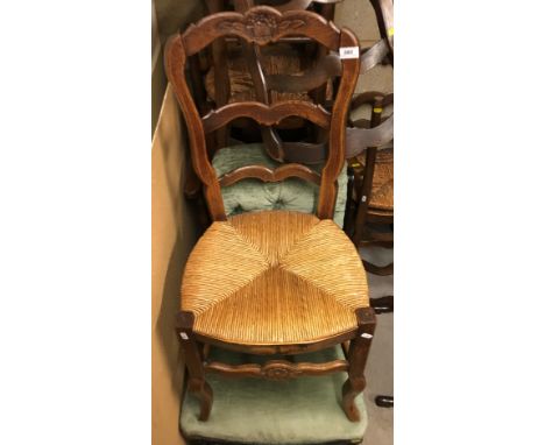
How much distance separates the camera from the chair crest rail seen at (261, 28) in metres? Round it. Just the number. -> 1.8
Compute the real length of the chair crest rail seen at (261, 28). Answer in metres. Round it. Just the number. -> 0.4
